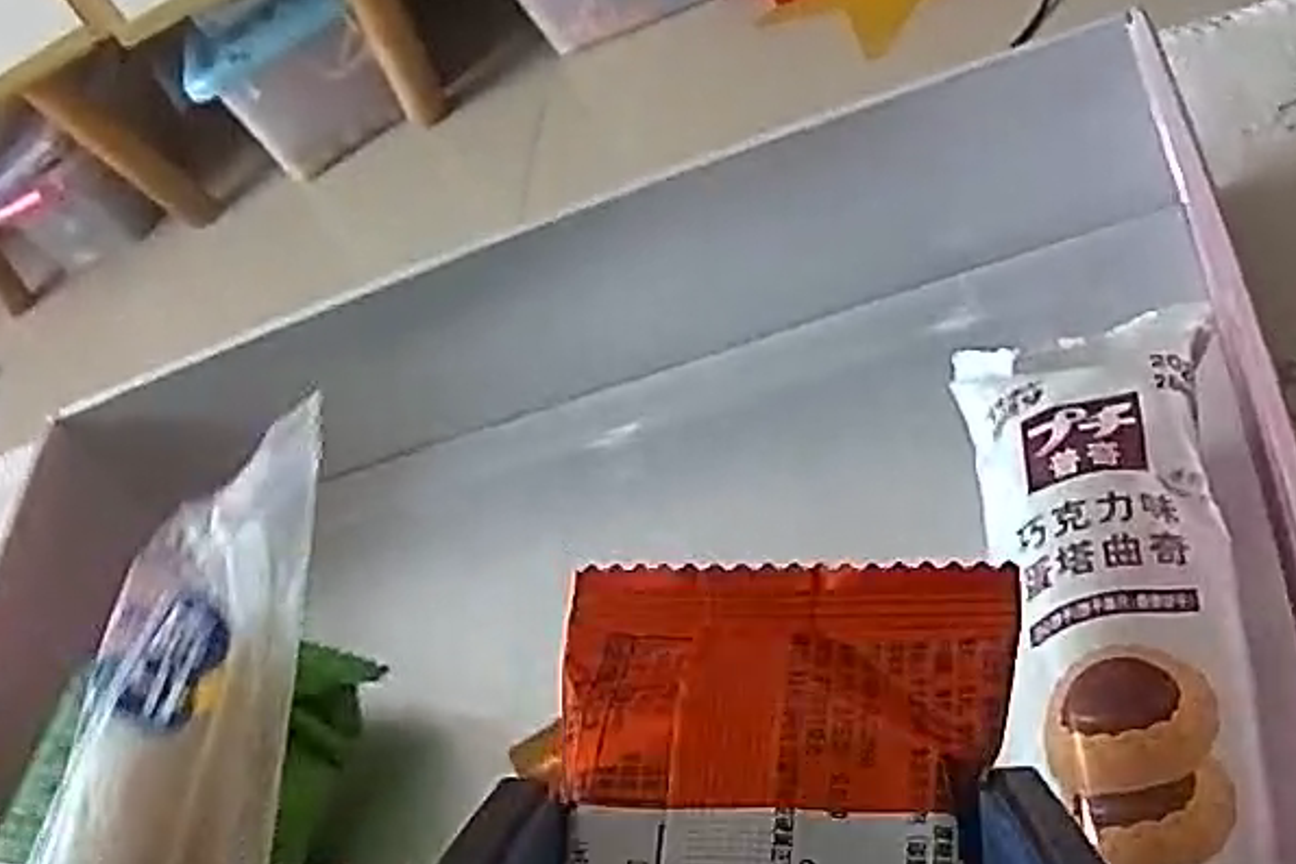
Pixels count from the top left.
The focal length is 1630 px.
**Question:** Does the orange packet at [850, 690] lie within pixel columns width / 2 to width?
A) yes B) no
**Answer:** A

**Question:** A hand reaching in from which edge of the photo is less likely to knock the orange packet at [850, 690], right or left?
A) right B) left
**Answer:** B

